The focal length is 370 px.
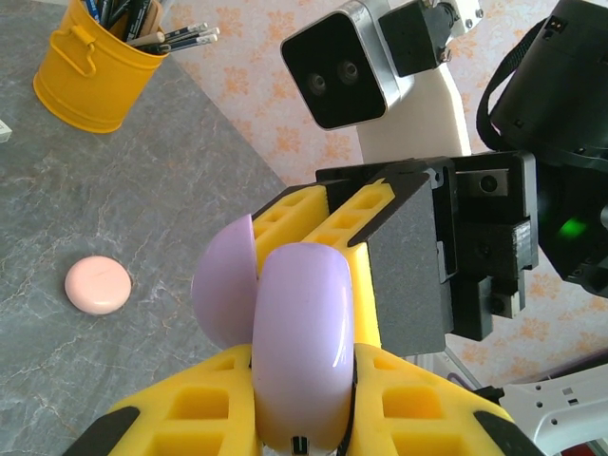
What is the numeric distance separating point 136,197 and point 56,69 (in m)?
0.140

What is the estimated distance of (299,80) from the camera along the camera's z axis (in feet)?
0.512

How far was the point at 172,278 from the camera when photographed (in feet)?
1.229

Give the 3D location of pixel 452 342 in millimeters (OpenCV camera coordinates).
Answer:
(305, 226, 740)

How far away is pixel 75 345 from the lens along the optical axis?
10.95 inches

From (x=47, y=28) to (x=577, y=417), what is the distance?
0.716 meters

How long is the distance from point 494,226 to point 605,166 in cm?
10.2

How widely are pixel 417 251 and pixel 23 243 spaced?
310mm

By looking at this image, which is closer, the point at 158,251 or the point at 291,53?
the point at 291,53

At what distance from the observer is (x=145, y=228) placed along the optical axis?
38.7cm

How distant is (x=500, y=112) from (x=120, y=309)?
314 millimetres

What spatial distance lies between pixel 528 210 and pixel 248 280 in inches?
3.88

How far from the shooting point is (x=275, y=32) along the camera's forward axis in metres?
0.620

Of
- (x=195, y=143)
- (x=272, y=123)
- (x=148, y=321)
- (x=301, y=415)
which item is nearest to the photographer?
(x=301, y=415)

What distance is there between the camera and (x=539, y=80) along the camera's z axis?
0.549 feet

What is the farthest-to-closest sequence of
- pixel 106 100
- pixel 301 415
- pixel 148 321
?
1. pixel 106 100
2. pixel 148 321
3. pixel 301 415

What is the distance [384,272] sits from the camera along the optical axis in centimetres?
10.5

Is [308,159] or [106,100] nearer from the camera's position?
[106,100]

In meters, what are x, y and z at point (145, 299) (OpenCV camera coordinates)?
(-0.141, 0.065, 0.341)

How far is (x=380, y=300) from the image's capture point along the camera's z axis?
0.105m

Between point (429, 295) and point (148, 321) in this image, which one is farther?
point (148, 321)

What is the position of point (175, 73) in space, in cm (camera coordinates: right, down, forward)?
(-20.1, -25.1, 60.1)

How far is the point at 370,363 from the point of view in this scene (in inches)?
3.04
